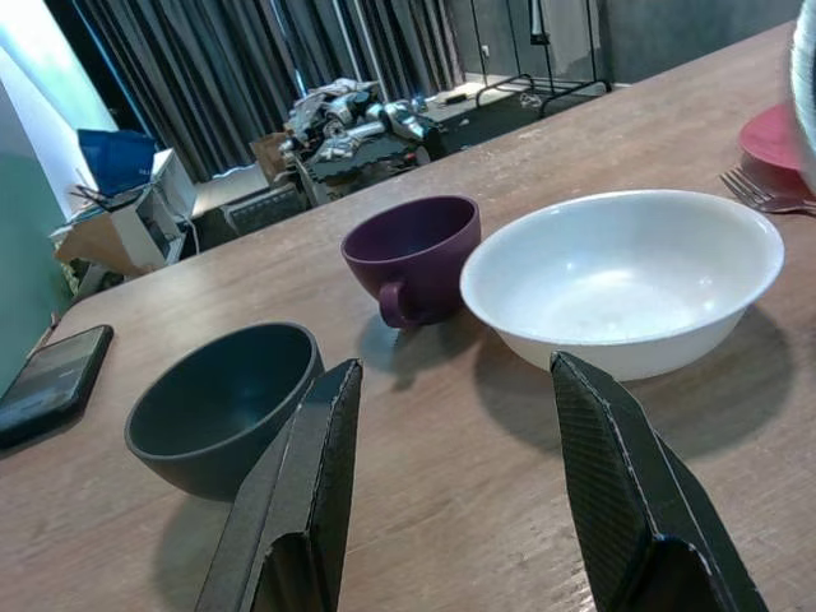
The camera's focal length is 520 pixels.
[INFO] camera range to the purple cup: 31.1 cm
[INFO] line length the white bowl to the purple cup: 13.1 cm
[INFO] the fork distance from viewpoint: 36.7 cm
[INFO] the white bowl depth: 31.9 cm
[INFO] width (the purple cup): 8.2 cm
